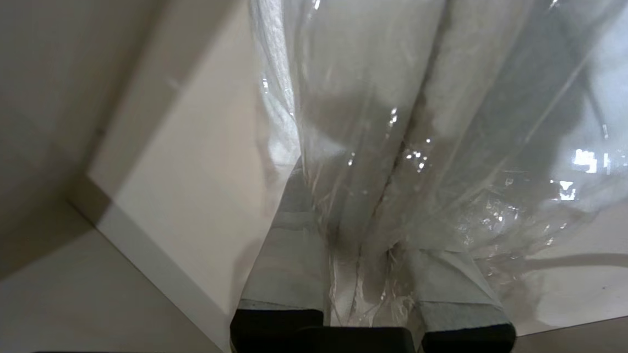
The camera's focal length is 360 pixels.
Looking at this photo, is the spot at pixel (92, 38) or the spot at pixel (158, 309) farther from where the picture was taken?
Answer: The more distant is the spot at pixel (158, 309).
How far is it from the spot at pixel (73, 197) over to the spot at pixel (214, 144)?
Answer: Estimated: 18.7cm.
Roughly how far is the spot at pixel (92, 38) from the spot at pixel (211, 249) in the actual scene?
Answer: Around 19.7cm.
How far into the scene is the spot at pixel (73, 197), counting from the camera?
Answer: Around 34.6cm.
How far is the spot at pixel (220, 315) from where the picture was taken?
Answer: Its depth is about 35.9cm.
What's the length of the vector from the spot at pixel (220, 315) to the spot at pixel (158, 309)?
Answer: Approximately 6.3cm.
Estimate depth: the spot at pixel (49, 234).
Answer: 33.4cm, roughly.
